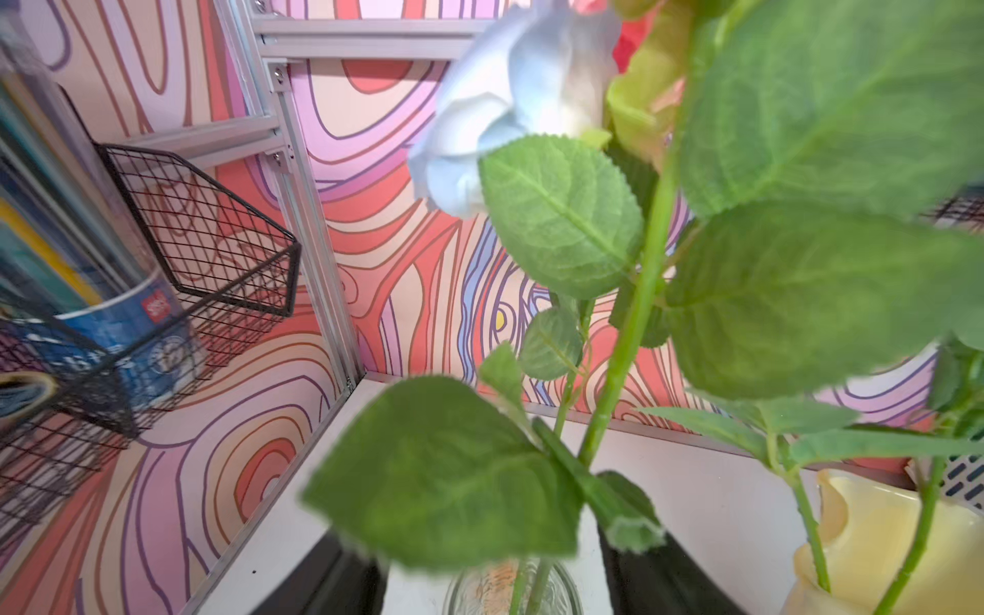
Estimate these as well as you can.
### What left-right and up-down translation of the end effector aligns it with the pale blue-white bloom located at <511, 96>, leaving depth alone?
Right 0.4 cm, up 9.2 cm

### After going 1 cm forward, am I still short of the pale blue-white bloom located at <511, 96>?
Yes

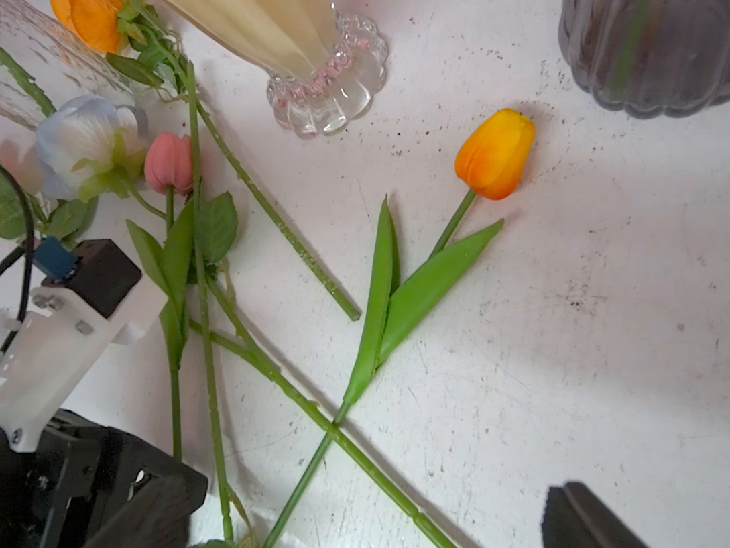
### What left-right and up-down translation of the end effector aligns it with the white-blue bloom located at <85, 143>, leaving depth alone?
Left 21.4 cm, up 0.6 cm

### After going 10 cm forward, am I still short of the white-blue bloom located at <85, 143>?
Yes

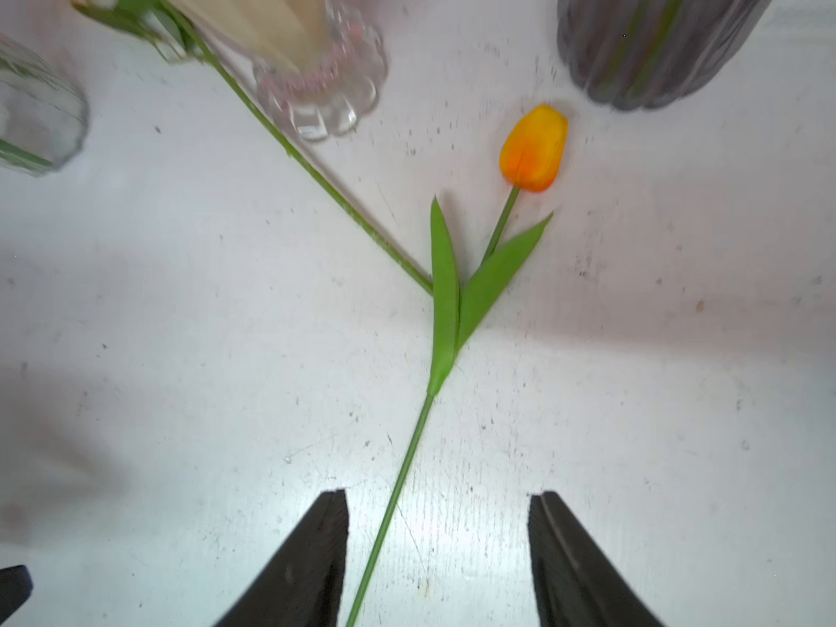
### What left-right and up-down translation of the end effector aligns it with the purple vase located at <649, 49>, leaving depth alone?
Right 10.3 cm, up 12.0 cm

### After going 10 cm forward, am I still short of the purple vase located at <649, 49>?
Yes

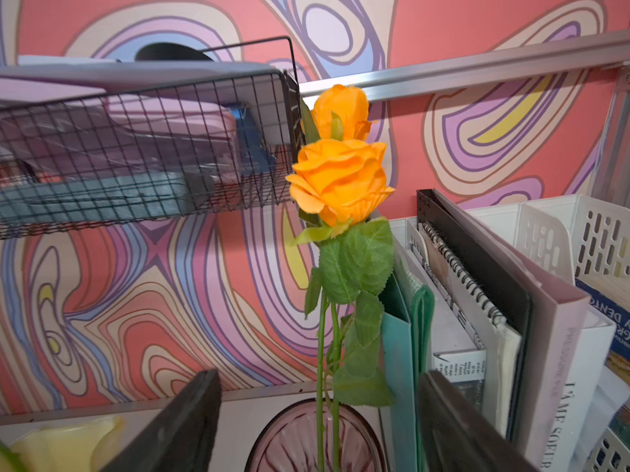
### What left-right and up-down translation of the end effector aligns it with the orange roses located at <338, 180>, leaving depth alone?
Right 0.8 cm, up 4.1 cm

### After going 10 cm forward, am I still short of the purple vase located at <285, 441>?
No

